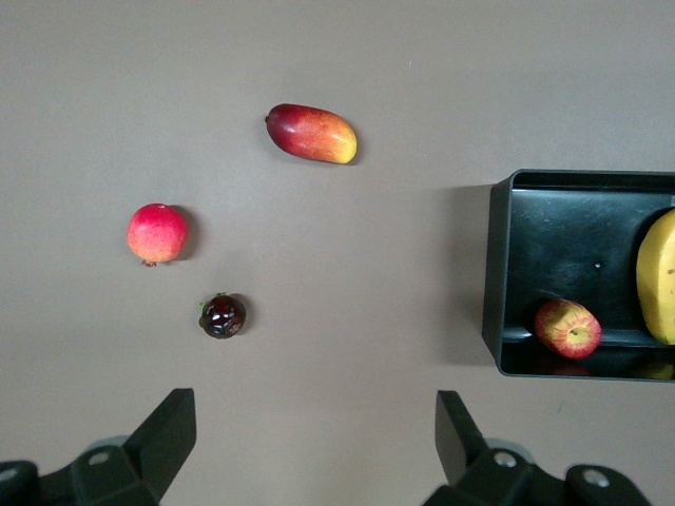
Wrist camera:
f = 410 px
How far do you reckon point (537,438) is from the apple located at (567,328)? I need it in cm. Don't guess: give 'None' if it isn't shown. 19.5 centimetres.
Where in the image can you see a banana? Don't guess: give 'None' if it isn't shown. (658,277)
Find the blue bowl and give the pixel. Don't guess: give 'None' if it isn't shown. None
